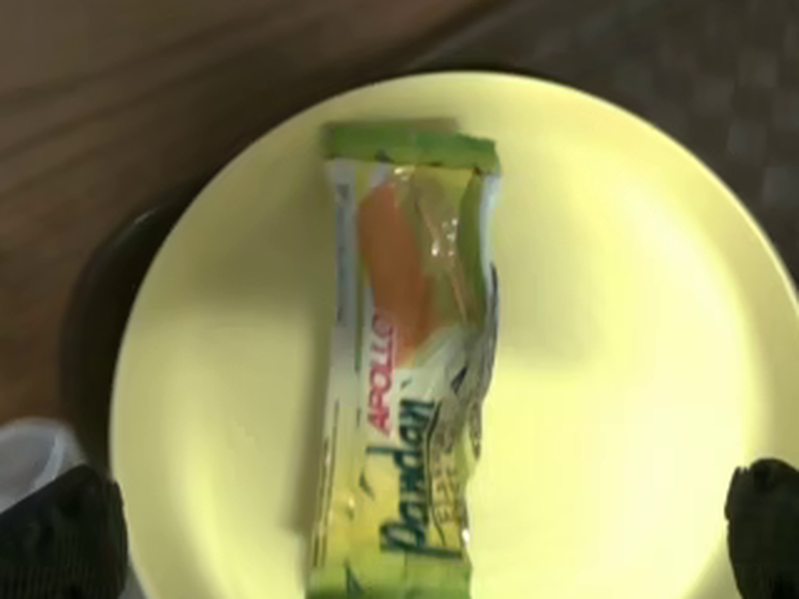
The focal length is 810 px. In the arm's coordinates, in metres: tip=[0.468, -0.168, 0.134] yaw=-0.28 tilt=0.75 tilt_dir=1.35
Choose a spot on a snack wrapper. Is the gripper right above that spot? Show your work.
Snack wrapper: at (410, 170)
Where the gripper would land: (441, 482)
Offset right in the image ~ -0.009 m
Offset up in the image ~ 0.086 m
Image right, in the arm's axes = (cos(yaw), sin(yaw)) = (cos(-0.28), sin(-0.28)) = (0.961, -0.276)
Image up, in the arm's axes = (-sin(yaw), cos(yaw)) = (0.276, 0.961)
Move = offset right * image right + offset up * image up = -0.009 * (0.961, -0.276) + 0.086 * (0.276, 0.961) = (0.015, 0.085) m
New position = tip + move = (0.468, -0.168) + (0.015, 0.085) = (0.483, -0.083) m
Length of the move = sqrt(0.015**2 + 0.085**2) = 0.086 m
Lined up (within 0.02 m)? 0.086 >= 0.02, so no
